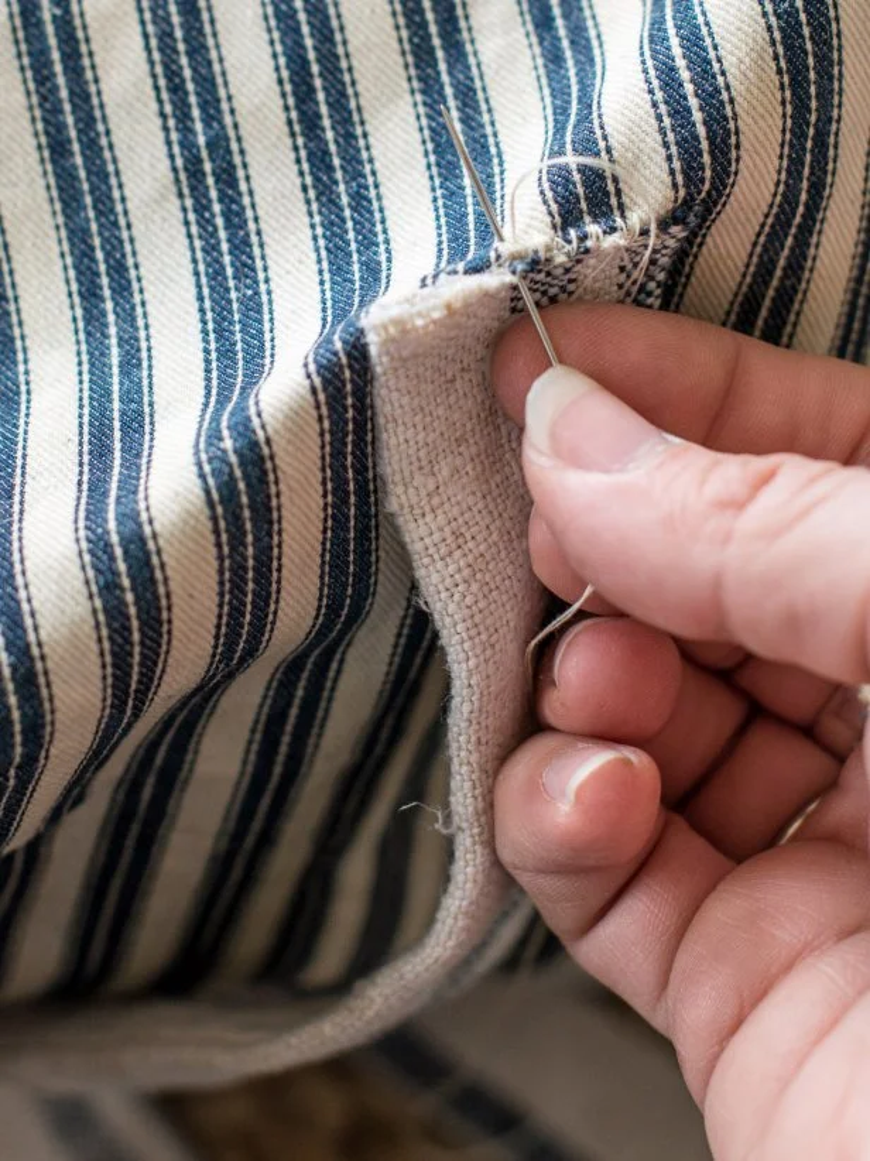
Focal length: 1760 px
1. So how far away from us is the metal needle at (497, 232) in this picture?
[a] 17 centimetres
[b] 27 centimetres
a
